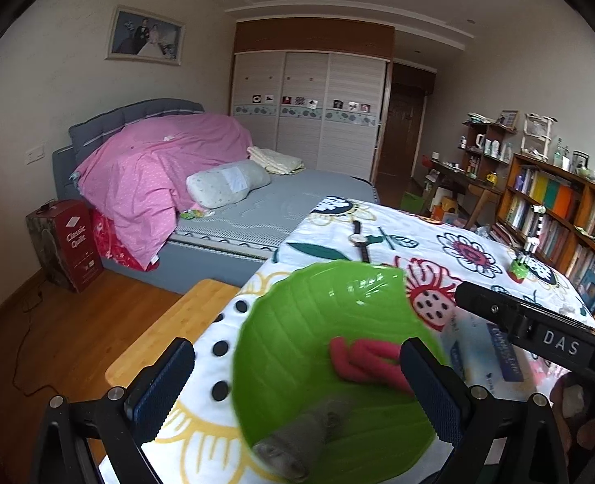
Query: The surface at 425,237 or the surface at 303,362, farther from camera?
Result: surface at 425,237
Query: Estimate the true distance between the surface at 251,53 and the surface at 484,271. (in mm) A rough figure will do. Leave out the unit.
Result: 4124
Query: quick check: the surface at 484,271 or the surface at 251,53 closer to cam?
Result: surface at 484,271
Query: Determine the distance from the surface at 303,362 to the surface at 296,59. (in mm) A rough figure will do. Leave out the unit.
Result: 3951
